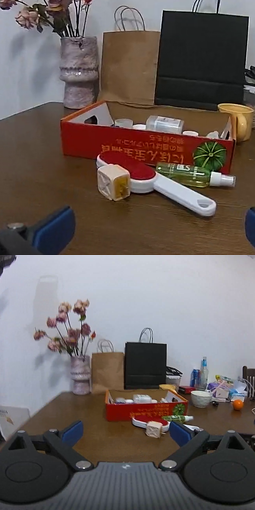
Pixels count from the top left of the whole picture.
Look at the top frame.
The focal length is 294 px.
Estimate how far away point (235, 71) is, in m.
0.796
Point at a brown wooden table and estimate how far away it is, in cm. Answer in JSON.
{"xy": [3, 172], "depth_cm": 47.8}
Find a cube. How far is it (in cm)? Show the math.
Position in the image: (114, 182)
Endpoints: (114, 164), (114, 200)
Size in the image = 200 - 164 = 36 px
Physical size: about 5.5 cm
Depth = focal length * physical size / size in the image = 294 * 5.5 / 36 = 44.9 cm
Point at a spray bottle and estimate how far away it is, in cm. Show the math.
Position in the image: (194, 175)
Endpoints: (156, 171), (234, 181)
Size in the image = sqrt((234 - 156)^2 + (181 - 171)^2) = 79 px
Physical size: about 12.7 cm
Depth = focal length * physical size / size in the image = 294 * 12.7 / 79 = 47.3 cm
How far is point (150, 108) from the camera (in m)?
0.741
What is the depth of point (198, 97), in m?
0.845
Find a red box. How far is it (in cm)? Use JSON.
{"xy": [147, 147], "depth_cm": 52.3}
